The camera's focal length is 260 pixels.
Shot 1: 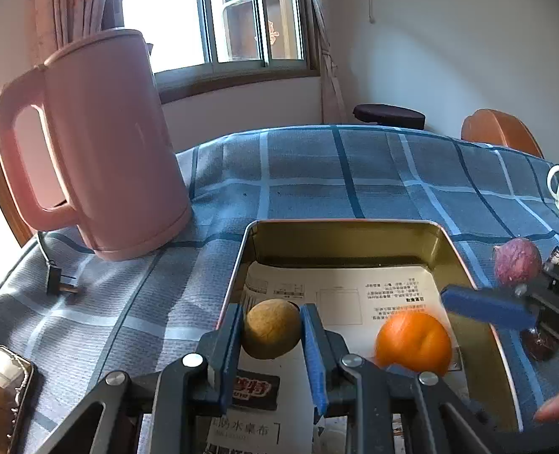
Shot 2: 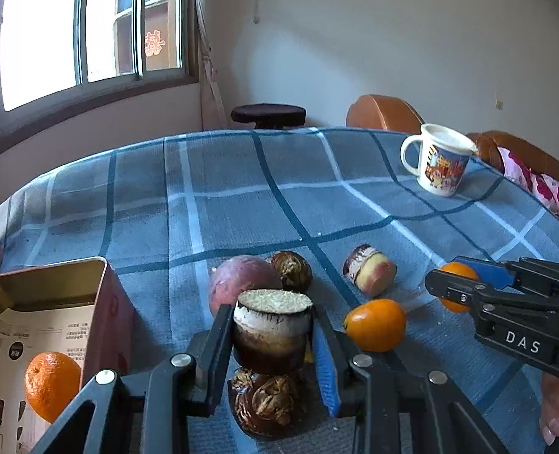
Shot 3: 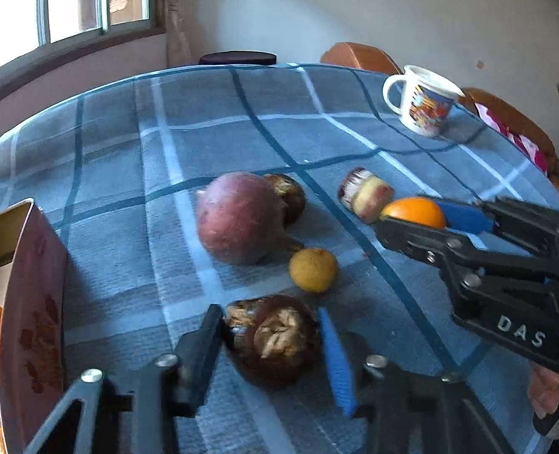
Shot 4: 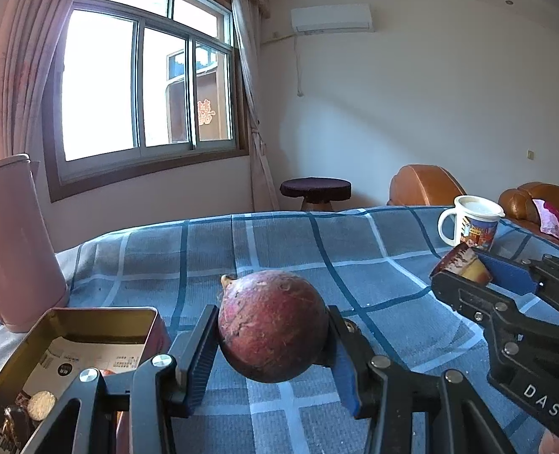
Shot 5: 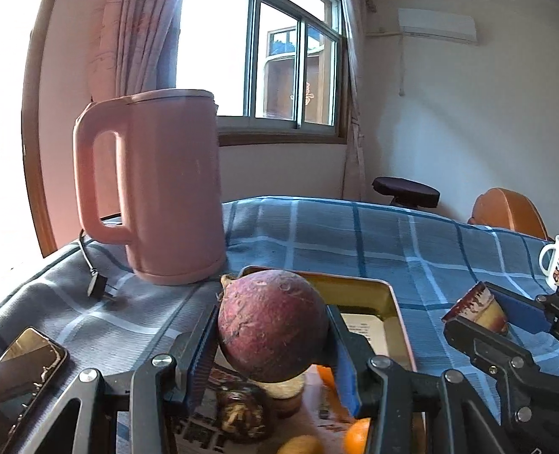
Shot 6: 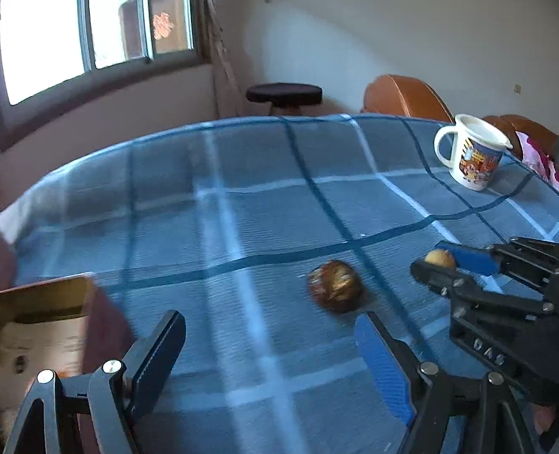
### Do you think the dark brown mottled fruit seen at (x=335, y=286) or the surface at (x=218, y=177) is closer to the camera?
dark brown mottled fruit seen at (x=335, y=286)

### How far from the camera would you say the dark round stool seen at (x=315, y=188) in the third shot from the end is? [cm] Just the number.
210.0

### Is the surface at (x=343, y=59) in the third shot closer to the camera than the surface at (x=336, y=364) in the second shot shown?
no

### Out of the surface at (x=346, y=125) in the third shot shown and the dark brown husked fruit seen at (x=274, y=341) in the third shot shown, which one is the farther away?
surface at (x=346, y=125) in the third shot shown

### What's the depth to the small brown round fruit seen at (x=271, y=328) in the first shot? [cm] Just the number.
9.8

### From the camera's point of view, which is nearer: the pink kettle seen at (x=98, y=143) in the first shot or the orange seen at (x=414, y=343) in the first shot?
orange

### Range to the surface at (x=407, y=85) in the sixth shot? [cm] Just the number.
110.1

